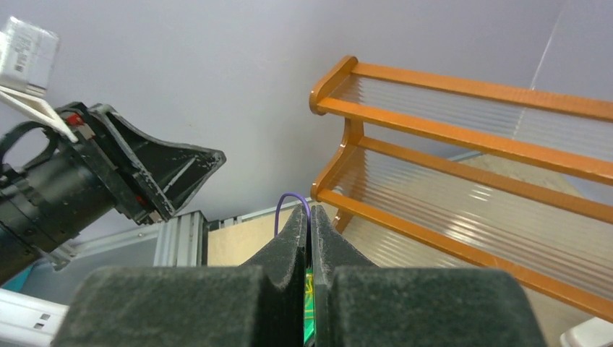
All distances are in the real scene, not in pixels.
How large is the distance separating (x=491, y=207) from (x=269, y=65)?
442mm

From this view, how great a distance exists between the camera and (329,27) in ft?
1.561

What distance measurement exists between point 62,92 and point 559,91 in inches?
32.71

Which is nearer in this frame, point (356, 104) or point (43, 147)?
point (356, 104)

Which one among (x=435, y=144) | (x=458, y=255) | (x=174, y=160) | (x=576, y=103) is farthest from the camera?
(x=435, y=144)

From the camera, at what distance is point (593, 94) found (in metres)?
0.507

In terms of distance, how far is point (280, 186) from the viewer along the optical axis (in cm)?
69.1

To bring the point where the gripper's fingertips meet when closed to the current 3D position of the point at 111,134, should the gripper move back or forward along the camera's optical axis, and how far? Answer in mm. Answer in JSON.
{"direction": "forward", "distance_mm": 70}

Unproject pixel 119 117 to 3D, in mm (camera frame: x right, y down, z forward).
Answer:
(-139, -44, 224)

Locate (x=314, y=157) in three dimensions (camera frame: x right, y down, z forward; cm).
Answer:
(0.3, -4.4, 65.0)

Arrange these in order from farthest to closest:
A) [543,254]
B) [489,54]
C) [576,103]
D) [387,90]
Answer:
1. [489,54]
2. [543,254]
3. [387,90]
4. [576,103]

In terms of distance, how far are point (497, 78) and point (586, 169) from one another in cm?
41.5

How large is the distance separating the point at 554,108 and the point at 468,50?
0.926ft

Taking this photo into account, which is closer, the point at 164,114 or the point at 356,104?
the point at 356,104

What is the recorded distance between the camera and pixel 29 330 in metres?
0.357

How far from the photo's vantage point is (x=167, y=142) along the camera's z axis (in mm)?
259

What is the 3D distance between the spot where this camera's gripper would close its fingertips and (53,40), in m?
0.193

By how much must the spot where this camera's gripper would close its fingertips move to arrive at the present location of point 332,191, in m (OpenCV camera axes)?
(0.031, 0.004, 0.318)

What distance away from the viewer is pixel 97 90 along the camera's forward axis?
18.50 inches

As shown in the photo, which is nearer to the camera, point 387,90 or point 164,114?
point 387,90

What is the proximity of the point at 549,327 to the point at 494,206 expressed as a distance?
191 mm

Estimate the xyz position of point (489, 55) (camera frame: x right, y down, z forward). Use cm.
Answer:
(31.9, -22.3, 56.2)

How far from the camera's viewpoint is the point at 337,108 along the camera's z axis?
14.67 inches

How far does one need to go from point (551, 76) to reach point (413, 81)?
0.380m

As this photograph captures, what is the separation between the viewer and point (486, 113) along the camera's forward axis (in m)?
0.340

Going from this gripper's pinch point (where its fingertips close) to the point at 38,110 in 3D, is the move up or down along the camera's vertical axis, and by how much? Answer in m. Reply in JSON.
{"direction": "up", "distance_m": 0.057}

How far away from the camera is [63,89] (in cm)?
45.7
